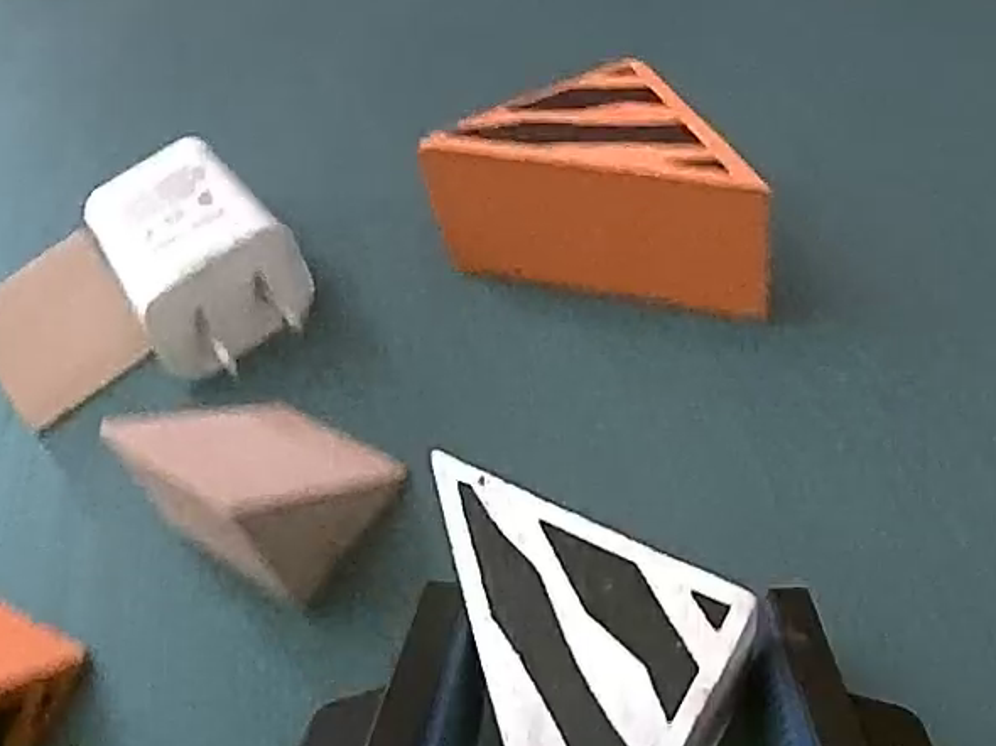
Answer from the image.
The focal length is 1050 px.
### What does the brown block at [591, 184] measure across?
A) 1.4 centimetres B) 6.6 centimetres C) 4.0 centimetres D) 2.4 centimetres
C

